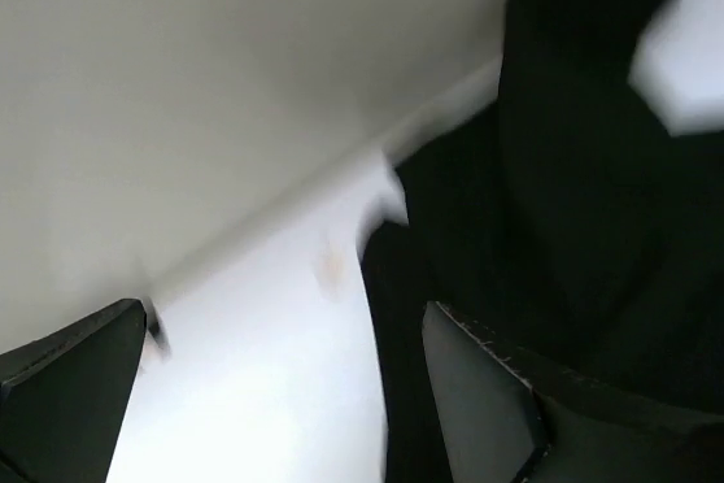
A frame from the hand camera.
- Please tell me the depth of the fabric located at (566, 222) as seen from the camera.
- 228 millimetres.
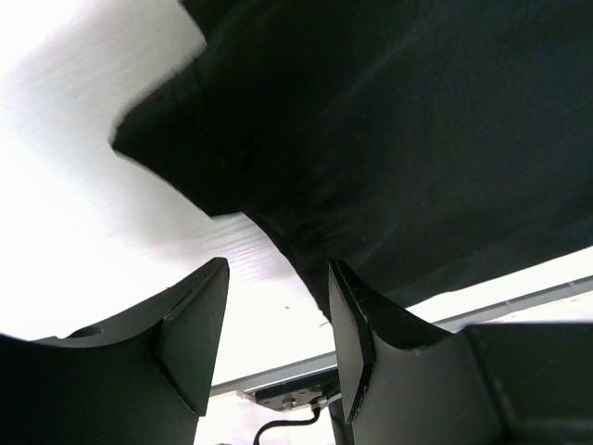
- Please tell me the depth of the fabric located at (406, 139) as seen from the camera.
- 129 millimetres.
